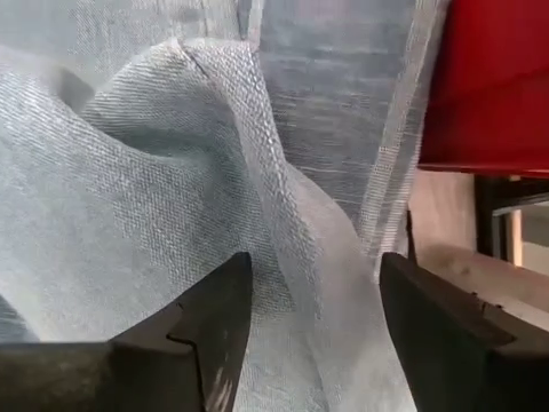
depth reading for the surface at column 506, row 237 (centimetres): 29
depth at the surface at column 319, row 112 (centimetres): 15
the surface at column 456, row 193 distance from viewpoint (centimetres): 29
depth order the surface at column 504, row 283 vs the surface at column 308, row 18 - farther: surface at column 504, row 283
